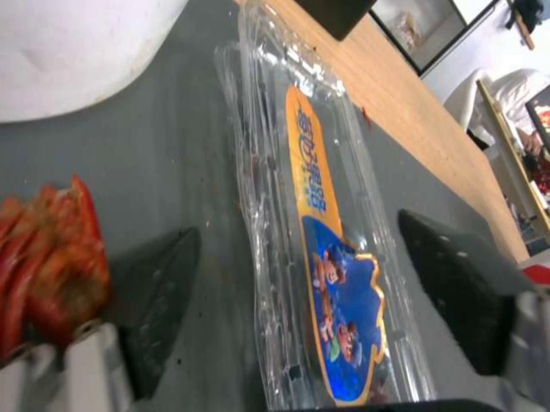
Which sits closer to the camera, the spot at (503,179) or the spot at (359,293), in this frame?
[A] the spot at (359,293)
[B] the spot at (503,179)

A

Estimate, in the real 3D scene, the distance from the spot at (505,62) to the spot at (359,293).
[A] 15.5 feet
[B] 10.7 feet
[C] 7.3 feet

B

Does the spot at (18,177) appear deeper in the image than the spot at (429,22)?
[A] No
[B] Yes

A

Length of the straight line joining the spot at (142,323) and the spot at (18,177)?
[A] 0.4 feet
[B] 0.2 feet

B

